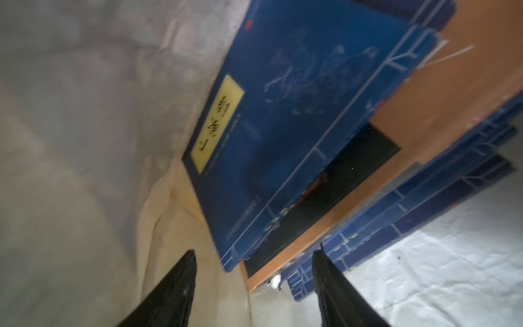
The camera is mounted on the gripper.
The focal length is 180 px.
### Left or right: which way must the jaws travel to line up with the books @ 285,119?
Right.

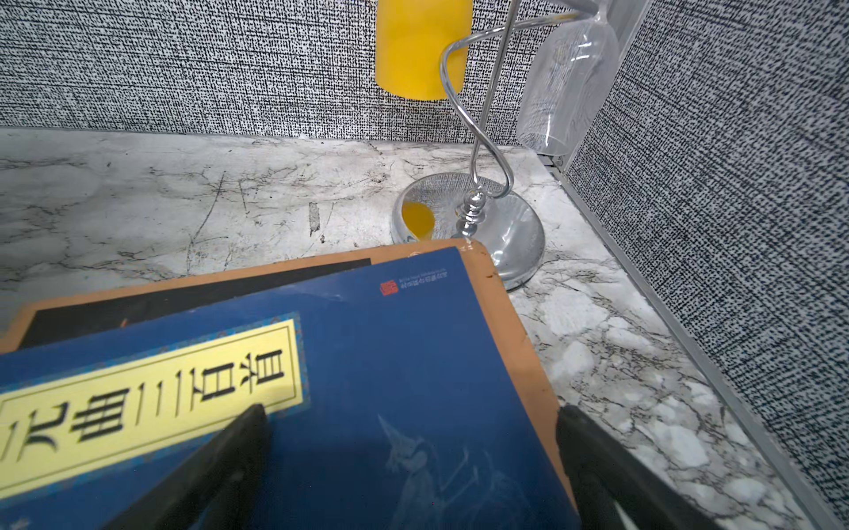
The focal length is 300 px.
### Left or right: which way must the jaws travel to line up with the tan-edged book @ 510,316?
Right.

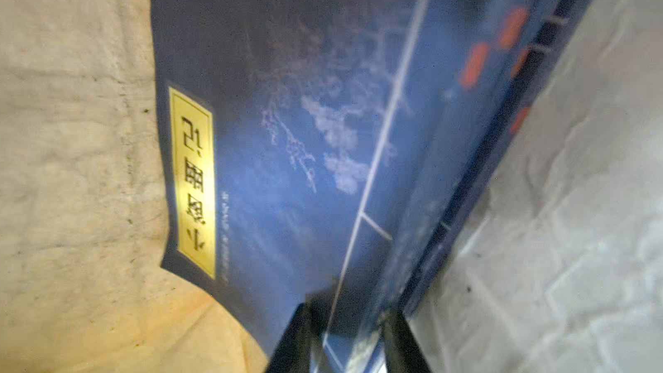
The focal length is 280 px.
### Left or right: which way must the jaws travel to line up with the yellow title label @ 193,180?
Left.

